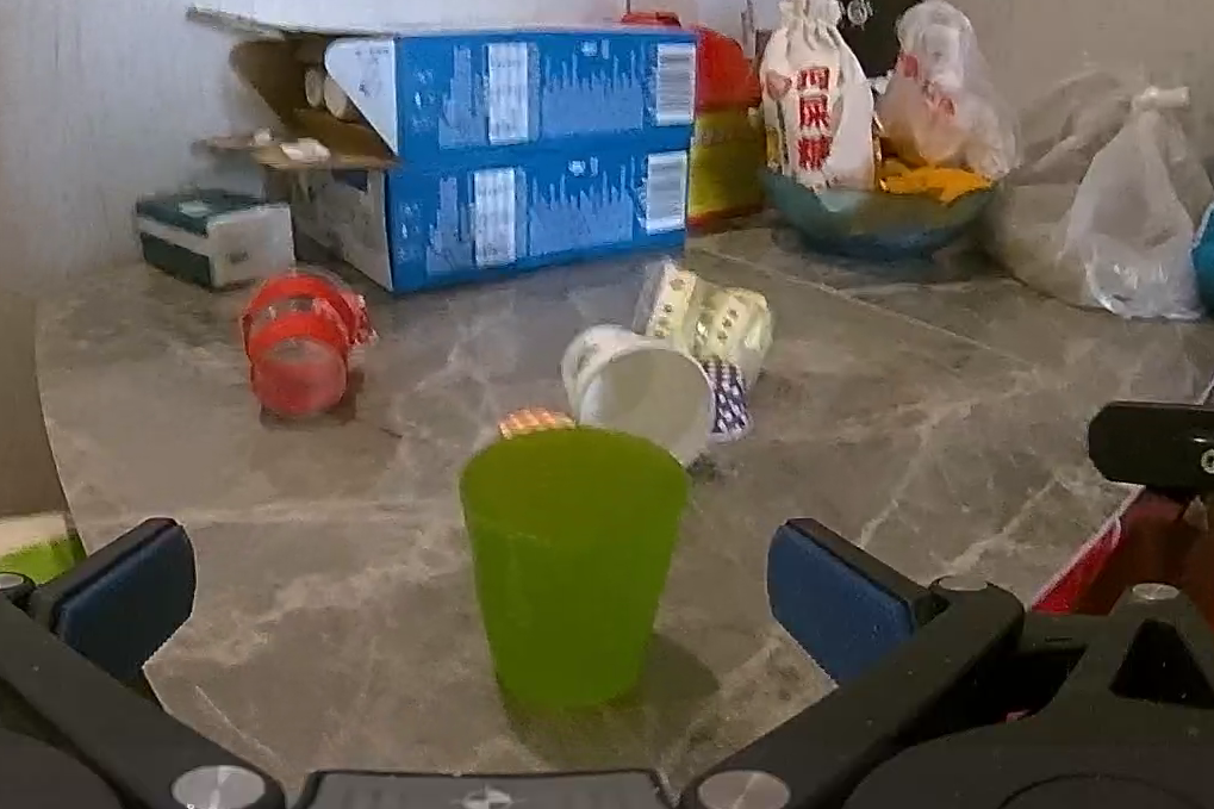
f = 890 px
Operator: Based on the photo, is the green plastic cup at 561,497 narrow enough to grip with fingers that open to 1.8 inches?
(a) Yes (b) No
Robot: b
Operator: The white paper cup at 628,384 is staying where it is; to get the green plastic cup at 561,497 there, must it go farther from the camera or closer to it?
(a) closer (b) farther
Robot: b
